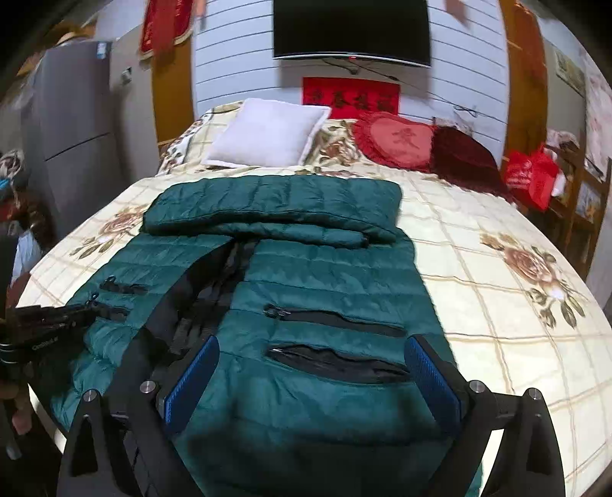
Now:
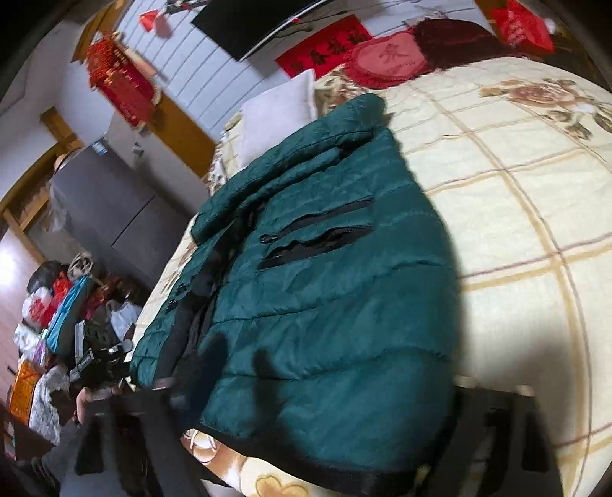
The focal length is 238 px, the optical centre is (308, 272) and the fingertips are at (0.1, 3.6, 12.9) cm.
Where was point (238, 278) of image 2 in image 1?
[235, 354]
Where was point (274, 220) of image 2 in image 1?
[277, 285]
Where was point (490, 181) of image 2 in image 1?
[486, 345]
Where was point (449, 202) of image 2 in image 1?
[457, 355]
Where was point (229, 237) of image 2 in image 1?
[203, 266]
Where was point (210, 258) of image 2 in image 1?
[180, 286]
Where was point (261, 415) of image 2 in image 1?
out of view
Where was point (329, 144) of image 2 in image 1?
[357, 227]
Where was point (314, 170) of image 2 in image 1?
[327, 242]
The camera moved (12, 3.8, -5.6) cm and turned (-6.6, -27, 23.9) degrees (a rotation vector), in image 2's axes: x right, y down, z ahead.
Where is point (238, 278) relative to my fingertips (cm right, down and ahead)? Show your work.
Match in image 1: (235, 354)
Lens distortion: small
Corrected for the turn = (235, 354) rotated by (6.6, 27, -23.9) degrees = (380, 323)
Shift in x = 380 - 238 = 142 px
Pixels from centre = 380 - 308 = 72 px
Depth = (focal length · move right - pixels from centre · move ahead) / shift = (238 · 12 - 72 · (-5.6)) / 142 = (2856 - (-403.2)) / 142 = 3259.2 / 142 = 23.0 cm
Right of the camera ≈ -7.0 cm
Down from the camera ≈ 0.7 cm
From the fingertips = (right, down, depth) - fingertips = (-7.0, 0.7, 23.0) - (0.1, 3.6, 12.9) = (-7.1, -2.9, 10.1) cm
Between the fingers? no
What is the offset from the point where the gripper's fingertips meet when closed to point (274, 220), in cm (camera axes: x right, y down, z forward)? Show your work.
Match in image 1: (277, 285)
Lens distortion: small
Corrected for the turn = (277, 285) rotated by (6.6, 27, -23.9) degrees = (392, 245)
Shift in x = 392 - 274 = 118 px
Pixels from centre = 392 - 308 = 84 px
Depth = (focal length · move right - pixels from centre · move ahead) / shift = (238 · 12 - 84 · (-5.6)) / 118 = (2856 - (-470.4)) / 118 = 3326.4 / 118 = 28.2 cm
Right of the camera ≈ -4.2 cm
Down from the camera ≈ -6.3 cm
From the fingertips = (right, down, depth) - fingertips = (-4.2, -6.3, 28.2) - (0.1, 3.6, 12.9) = (-4.3, -9.9, 15.3) cm
Between the fingers? no
